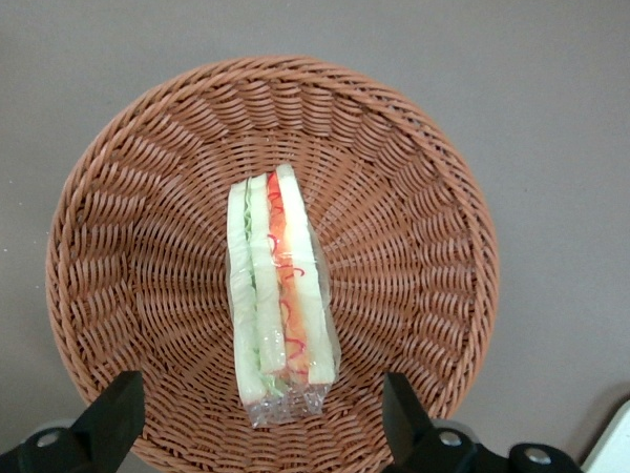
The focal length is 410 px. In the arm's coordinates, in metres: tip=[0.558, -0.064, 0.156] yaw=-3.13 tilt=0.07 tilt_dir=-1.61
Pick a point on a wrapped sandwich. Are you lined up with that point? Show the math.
Wrapped sandwich: pixel (278, 295)
Spot straight below the gripper: (270, 352)
Gap right in the picture ≈ 0.003 m
Gap up in the picture ≈ 0.023 m
Picture right, in the arm's axes = (cos(yaw), sin(yaw)) = (cos(-3.13), sin(-3.13)) = (-1.000, -0.012)
Picture up, in the arm's axes = (-sin(yaw), cos(yaw)) = (0.012, -1.000)
Move = gap right × picture right + gap up × picture up = 0.003 × (-1.000, -0.012) + 0.023 × (0.012, -1.000) = (-0.003, -0.023) m
Target = tip + move = (0.558, -0.064) + (-0.003, -0.023) = (0.555, -0.087) m
Distance to move = √((-0.003)² + (-0.023)²) = 0.023 m
Lined up (within 0.02 m)? 0.023 ≥ 0.02, so no
